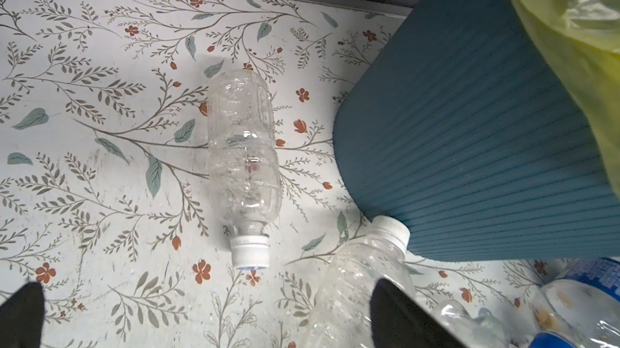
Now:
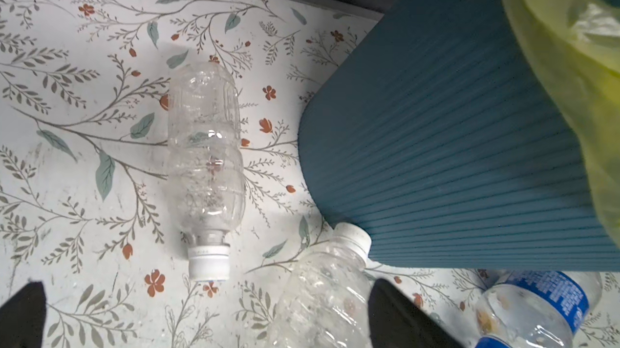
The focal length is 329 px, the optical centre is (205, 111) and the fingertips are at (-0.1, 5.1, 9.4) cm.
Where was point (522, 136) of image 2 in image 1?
[541, 118]
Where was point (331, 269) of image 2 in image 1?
[370, 261]
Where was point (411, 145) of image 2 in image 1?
[438, 135]
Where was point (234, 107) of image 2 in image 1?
[268, 110]
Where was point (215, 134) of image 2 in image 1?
[250, 134]
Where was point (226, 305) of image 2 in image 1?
[268, 293]
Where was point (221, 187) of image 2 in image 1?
[257, 182]
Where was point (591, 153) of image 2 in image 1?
[601, 130]
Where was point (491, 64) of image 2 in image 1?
[505, 52]
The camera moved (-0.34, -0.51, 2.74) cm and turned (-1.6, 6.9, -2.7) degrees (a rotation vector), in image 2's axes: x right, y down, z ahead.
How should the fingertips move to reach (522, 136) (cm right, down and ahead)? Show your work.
In image 1: (541, 118)
Lens distortion: small
Corrected for the turn = (541, 118) rotated by (1.6, -6.9, 2.7) degrees = (468, 122)
Disparity in x = 468 − 522 = -54 px
Pixels from centre = 468 − 205 = 263 px
Depth = (focal length × move right − pixels from centre × move ahead) ÷ disparity = (329 × (-0.34) − 263 × 2.74) ÷ (-54) = (-111.86 − 720.62) ÷ (-54) = -832.48 ÷ (-54) = 15.4 cm
Right of the camera = (x − centre x) × depth ÷ focal length = (522 − 205) × 15.4 ÷ 329 = 14.8 cm
Down from the camera = (y − centre y) × depth ÷ focal length = (136 − 111) × 15.4 ÷ 329 = 1.2 cm
From the fingertips = (right, down, depth) − fingertips = (14.8, 1.2, 15.4) − (-0.1, 5.1, 9.4) = (14.9, -3.9, 6.0) cm
Is that point where the fingertips would close? no
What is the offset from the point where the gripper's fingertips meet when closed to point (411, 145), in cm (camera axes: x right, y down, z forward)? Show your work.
In image 1: (438, 135)
Lens distortion: small
Corrected for the turn = (438, 135) rotated by (1.6, -6.9, 2.7) degrees = (382, 134)
Disparity in x = 382 − 411 = -29 px
Pixels from centre = 382 − 205 = 177 px
Depth = (focal length × move right − pixels from centre × move ahead) ÷ disparity = (329 × (-0.34) − 177 × 2.74) ÷ (-29) = (-111.86 − 484.98) ÷ (-29) = -596.84 ÷ (-29) = 20.6 cm
Right of the camera = (x − centre x) × depth ÷ focal length = (411 − 205) × 20.6 ÷ 329 = 12.9 cm
Down from the camera = (y − centre y) × depth ÷ focal length = (145 − 111) × 20.6 ÷ 329 = 2.1 cm
From the fingertips = (right, down, depth) − fingertips = (12.9, 2.1, 20.6) − (-0.1, 5.1, 9.4) = (13.0, -3.0, 11.2) cm
Is that point where the fingertips would close? no
